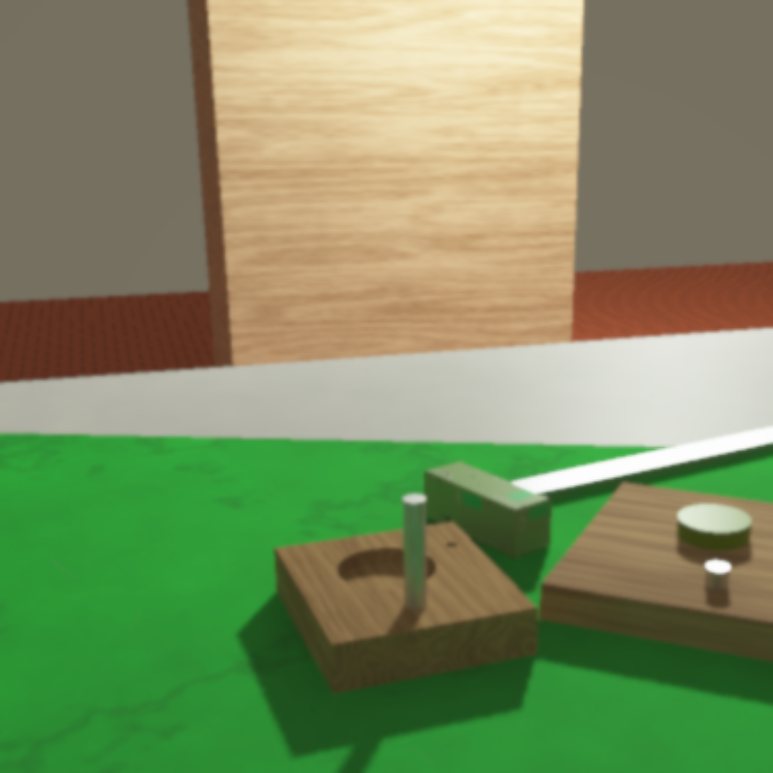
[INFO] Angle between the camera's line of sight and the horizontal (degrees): 16
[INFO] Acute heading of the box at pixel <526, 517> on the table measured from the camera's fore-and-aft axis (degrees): 36
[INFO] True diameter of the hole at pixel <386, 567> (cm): 3.5
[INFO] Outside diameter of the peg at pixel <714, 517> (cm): 2.8
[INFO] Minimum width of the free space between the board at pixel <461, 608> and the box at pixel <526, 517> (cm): 2.0
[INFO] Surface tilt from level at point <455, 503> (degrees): 90
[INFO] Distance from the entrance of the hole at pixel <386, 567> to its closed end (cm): 0.6
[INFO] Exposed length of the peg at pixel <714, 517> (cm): 0.8
